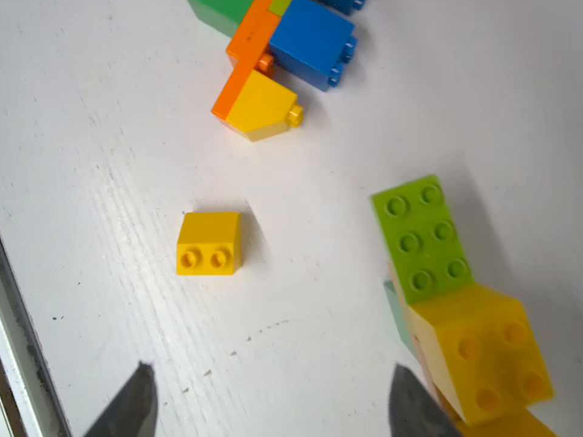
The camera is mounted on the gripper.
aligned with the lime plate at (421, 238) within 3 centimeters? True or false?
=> false
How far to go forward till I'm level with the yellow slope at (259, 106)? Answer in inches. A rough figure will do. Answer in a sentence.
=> Projected onto the approach axis, the distance from the fingertips to the yellow slope at (259, 106) comes to 6 inches.
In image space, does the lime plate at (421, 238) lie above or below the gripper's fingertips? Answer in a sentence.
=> In the photo, the lime plate at (421, 238) is above the gripper's fingertips.
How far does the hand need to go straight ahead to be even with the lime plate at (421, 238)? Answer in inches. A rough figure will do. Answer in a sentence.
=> The approach depth from the fingertips to the lime plate at (421, 238) is about 3 inches.
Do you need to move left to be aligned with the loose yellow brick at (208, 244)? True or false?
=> true
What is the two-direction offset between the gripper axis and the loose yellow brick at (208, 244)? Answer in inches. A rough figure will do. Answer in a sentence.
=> Aligning the claw with the loose yellow brick at (208, 244) in the end effector's frame takes 1 inch left and 2 inches down.
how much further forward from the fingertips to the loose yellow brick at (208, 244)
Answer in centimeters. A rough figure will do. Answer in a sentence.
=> The remaining forward travel before the fingers are even with the loose yellow brick at (208, 244) is 12 centimeters.
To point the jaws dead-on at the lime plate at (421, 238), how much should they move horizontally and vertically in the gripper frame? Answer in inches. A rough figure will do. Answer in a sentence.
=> The in-plane displacement from the gripper axis to the lime plate at (421, 238) amounts to 3 inches right and 1 inch down.
